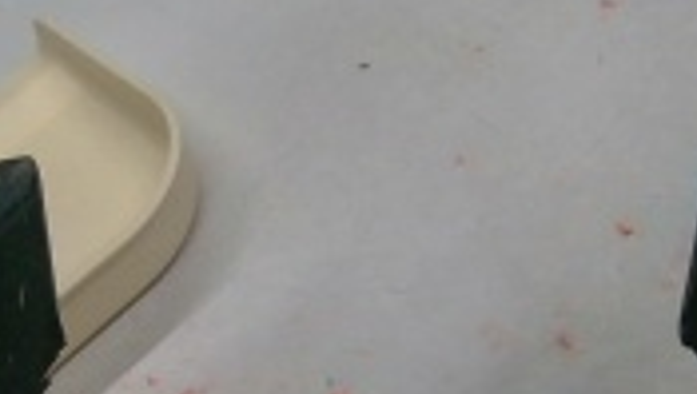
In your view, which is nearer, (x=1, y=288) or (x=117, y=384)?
(x=1, y=288)

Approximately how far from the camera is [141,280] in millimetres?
194

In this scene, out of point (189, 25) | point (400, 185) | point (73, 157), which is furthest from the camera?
point (189, 25)

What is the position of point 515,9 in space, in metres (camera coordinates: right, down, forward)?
(0.043, -0.048, 0.231)

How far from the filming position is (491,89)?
21.5 centimetres

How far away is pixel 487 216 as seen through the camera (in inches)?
7.50

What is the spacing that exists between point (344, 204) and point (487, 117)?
41mm

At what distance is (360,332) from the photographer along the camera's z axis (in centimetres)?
17.9

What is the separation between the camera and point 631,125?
198 mm

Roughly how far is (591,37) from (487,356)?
9.2cm

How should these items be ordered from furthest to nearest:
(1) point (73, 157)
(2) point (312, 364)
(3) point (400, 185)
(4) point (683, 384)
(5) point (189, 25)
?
(5) point (189, 25) > (1) point (73, 157) > (3) point (400, 185) > (2) point (312, 364) > (4) point (683, 384)

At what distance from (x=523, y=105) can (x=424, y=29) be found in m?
0.04

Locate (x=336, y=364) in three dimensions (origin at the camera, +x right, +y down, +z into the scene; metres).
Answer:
(-0.003, 0.034, 0.175)

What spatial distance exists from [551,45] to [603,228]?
0.192ft

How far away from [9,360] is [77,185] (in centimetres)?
13.9

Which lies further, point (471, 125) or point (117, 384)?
point (471, 125)

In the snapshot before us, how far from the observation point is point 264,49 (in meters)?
0.24

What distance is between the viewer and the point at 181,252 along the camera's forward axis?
20.4 cm

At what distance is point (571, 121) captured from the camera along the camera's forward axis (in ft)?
0.67

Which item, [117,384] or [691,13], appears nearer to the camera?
[117,384]

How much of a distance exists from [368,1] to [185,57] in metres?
0.06

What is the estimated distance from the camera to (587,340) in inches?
6.55

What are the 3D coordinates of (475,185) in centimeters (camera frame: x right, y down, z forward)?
(2.9, -0.2, 19.7)
